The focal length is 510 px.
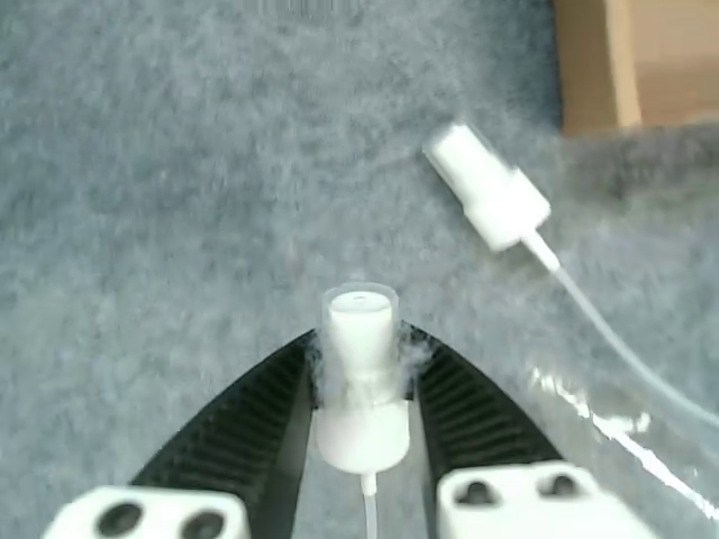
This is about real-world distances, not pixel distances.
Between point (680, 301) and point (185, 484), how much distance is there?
17.0 centimetres

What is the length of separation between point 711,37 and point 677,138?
3.1 cm

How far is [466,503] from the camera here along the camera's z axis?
0.076m

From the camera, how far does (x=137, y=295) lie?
18.8cm

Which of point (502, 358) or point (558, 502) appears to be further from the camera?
point (502, 358)

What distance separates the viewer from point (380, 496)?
0.200 metres

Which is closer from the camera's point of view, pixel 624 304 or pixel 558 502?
pixel 558 502

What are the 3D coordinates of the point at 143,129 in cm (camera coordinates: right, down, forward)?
(-7.4, -4.8, 17.4)

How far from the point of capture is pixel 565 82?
15.5cm

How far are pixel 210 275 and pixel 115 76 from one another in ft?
0.241

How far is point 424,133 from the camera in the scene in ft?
0.554

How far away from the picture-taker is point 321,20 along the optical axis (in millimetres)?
163

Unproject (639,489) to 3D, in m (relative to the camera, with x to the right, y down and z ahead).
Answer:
(0.106, 0.083, 0.192)

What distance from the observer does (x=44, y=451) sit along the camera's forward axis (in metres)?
0.205

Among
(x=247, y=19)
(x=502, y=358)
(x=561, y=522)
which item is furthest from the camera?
(x=502, y=358)

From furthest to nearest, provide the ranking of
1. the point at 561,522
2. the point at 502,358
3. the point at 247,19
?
the point at 502,358
the point at 247,19
the point at 561,522

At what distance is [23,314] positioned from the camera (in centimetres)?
19.2

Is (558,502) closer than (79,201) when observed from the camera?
Yes

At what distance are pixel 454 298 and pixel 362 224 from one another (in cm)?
4.2

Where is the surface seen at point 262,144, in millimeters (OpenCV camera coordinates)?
(-33, -42, 173)

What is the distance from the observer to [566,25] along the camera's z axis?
146 millimetres

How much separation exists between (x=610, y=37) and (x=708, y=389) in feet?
0.437

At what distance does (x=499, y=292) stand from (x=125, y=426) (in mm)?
153
